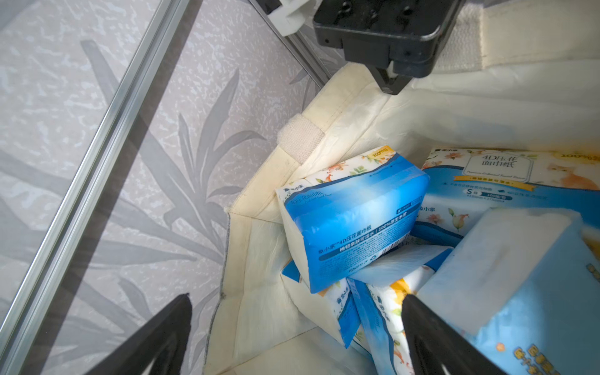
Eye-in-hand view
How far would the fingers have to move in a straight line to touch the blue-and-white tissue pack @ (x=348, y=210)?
Around 94 mm
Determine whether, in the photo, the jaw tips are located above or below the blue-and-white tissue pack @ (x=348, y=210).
Below
